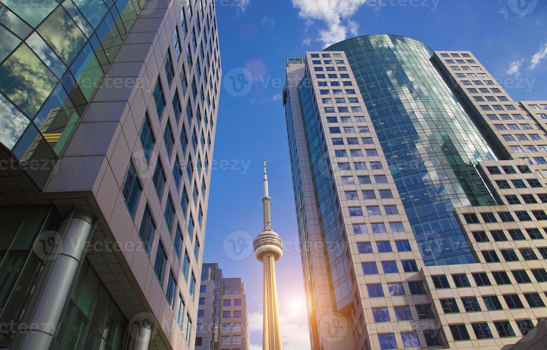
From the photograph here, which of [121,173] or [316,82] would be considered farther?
[316,82]

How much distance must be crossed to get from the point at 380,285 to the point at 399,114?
1326 inches

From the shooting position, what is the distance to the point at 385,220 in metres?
50.5

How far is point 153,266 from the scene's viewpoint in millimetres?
19766

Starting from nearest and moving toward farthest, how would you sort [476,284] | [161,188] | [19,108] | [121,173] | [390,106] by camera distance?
[19,108] < [121,173] < [161,188] < [476,284] < [390,106]

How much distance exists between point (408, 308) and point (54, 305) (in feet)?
130

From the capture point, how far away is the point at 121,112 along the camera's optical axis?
16047 millimetres

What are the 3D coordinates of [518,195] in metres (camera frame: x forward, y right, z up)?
(52.69, 36.34, -2.99)

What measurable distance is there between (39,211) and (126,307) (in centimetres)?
779

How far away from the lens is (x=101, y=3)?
17781 millimetres

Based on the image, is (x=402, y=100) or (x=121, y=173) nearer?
(x=121, y=173)

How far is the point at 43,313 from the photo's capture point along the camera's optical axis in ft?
37.9

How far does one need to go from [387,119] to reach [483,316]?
119ft

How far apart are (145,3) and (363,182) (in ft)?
135

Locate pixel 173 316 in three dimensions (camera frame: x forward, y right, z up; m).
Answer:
(23.27, -6.56, -9.24)

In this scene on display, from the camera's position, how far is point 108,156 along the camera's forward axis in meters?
14.6

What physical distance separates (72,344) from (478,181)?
5728 centimetres

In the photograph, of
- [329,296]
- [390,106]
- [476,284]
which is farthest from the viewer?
[390,106]

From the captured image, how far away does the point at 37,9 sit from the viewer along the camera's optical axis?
44.1ft

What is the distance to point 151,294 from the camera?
19219 mm

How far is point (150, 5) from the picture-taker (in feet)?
76.5

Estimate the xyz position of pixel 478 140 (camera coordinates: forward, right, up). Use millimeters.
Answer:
(62594, 36064, 6131)

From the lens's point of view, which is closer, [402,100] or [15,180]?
[15,180]
